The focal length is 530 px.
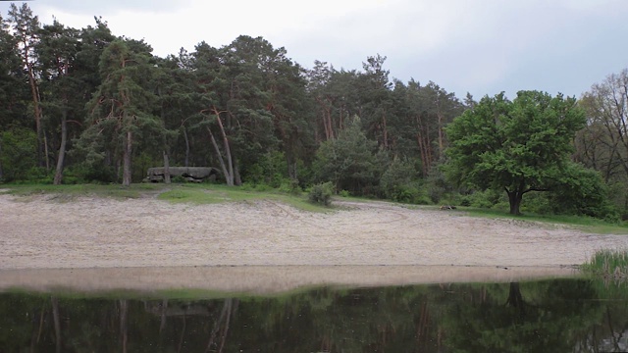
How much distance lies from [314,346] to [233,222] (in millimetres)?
19445

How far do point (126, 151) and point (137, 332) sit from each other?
26155 millimetres

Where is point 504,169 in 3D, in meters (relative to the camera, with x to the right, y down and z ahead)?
(12.76, -0.49, 35.12)

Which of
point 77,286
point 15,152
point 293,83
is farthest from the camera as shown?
point 293,83

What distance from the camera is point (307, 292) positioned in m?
16.8

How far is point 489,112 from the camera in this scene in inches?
1505

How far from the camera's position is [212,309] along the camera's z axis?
1395 centimetres

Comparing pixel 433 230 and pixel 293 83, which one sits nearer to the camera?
pixel 433 230

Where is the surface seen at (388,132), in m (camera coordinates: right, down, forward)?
(9.69, -5.71, 68.69)

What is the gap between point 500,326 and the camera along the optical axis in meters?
12.6

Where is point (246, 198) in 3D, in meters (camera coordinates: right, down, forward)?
(-4.40, 1.45, 34.41)

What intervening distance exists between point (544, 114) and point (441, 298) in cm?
2455

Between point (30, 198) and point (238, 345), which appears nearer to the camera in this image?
point (238, 345)

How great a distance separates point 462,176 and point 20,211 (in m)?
28.8

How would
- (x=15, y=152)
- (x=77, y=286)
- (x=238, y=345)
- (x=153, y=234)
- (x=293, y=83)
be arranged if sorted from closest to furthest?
(x=238, y=345), (x=77, y=286), (x=153, y=234), (x=15, y=152), (x=293, y=83)

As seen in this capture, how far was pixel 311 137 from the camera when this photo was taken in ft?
193

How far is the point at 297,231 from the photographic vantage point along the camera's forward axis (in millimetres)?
28516

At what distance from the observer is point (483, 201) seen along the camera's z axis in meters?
46.2

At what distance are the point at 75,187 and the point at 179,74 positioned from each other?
14.4 m

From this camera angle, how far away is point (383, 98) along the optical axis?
2739 inches

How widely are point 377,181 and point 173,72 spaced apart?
21.3 m

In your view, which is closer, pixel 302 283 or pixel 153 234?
pixel 302 283

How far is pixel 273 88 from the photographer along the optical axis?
56.5m
